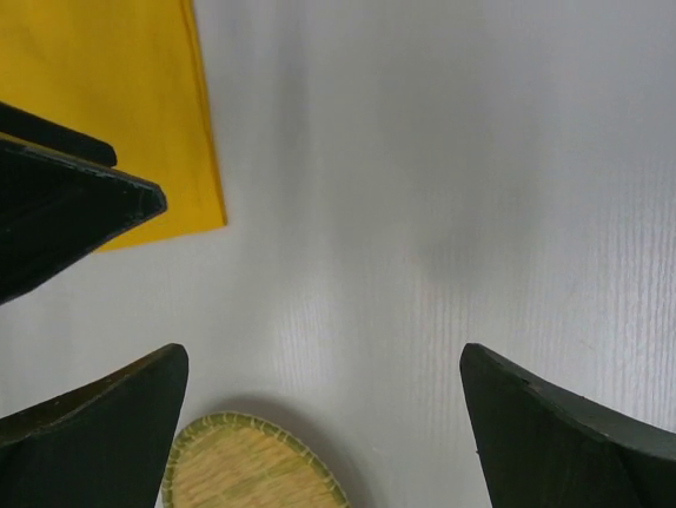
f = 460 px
From the camera, how far is the woven plate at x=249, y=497? No need to be exact. -> About 360 mm.
In image terms, is the woven plate left of the end effector? -> Yes.
